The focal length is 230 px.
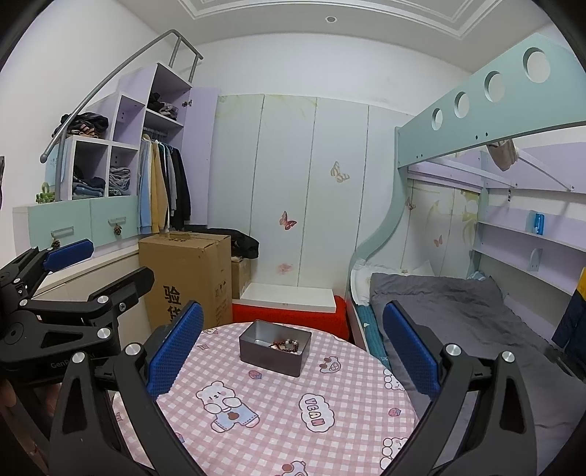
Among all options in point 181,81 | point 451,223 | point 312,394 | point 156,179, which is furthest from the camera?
point 451,223

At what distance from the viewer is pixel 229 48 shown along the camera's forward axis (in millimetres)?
1402

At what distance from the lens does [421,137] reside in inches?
40.56

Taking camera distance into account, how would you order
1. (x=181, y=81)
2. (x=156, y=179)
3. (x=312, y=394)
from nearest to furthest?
(x=312, y=394) → (x=156, y=179) → (x=181, y=81)

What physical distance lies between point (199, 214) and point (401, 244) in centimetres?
153.1

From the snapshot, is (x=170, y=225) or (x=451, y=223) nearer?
(x=170, y=225)

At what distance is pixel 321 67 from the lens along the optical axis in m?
1.403

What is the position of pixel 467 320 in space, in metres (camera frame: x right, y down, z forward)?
(0.963, 0.449, 0.902)

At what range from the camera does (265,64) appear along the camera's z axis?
4.668 ft

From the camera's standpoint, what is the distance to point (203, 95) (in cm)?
141.5

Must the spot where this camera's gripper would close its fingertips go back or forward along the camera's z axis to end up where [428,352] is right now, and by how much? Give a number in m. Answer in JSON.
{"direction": "back", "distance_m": 0.060}

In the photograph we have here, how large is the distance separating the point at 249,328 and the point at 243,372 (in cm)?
11.0

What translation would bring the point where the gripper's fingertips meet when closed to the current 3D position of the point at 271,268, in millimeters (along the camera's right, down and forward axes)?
(-153, 192, 1571)

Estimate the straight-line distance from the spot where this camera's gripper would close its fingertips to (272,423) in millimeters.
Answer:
325

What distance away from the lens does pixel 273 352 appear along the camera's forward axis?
42.2 centimetres

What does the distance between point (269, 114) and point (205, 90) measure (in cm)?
57.2

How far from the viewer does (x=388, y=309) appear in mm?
106

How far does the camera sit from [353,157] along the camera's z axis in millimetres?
1504

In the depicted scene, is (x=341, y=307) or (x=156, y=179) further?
(x=341, y=307)

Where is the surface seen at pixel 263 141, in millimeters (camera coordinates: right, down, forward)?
(-205, -702, 1535)

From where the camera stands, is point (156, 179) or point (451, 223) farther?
point (451, 223)

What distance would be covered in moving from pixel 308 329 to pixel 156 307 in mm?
924

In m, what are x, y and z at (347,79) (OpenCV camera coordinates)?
(0.432, -1.235, 1.406)

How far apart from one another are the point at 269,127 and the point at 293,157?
29.2 centimetres

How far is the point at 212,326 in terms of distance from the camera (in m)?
1.045

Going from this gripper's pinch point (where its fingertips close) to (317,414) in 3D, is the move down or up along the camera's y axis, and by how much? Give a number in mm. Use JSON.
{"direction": "down", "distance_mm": 282}

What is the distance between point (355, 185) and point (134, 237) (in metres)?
1.482
